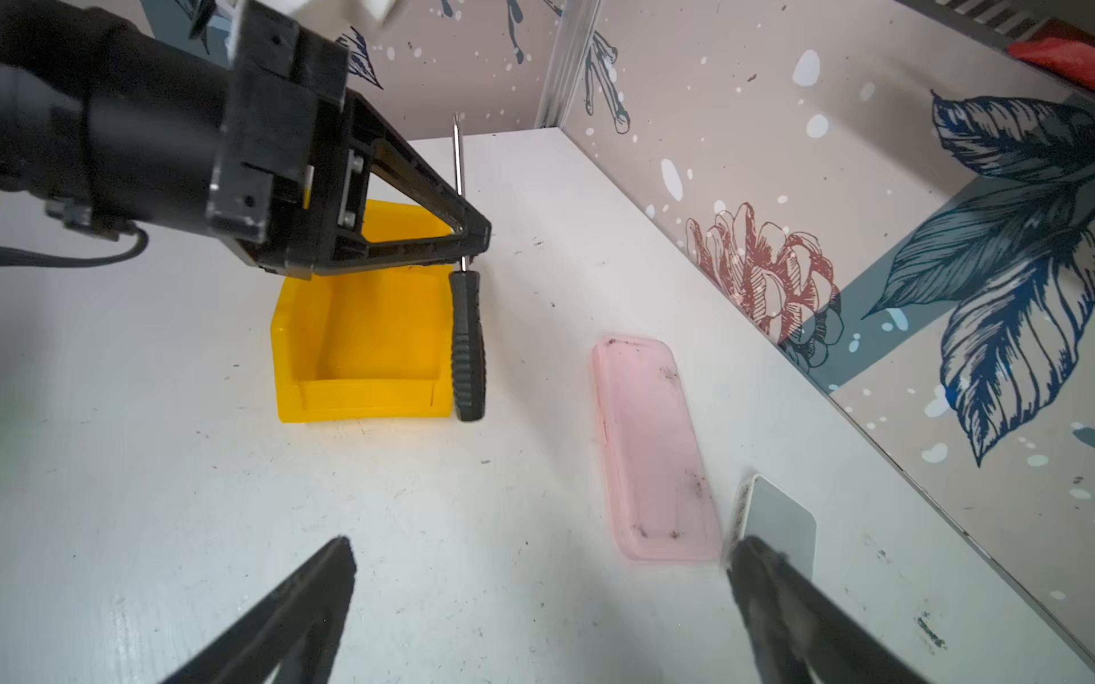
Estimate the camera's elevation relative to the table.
It's 31.9 cm up.

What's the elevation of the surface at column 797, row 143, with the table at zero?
It's 17.6 cm up.

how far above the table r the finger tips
The tips are 21.8 cm up.

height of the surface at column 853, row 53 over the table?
It's 26.5 cm up.

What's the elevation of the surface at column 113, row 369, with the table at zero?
It's 0.0 cm up.

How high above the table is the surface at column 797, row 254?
It's 8.3 cm up.

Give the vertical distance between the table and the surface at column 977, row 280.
It's 17.4 cm up.

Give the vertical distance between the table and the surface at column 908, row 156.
It's 22.2 cm up.

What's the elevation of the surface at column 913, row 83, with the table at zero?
It's 26.8 cm up.

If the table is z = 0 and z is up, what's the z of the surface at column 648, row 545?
It's 3.0 cm up.

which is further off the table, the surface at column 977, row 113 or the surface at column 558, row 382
The surface at column 977, row 113 is higher.

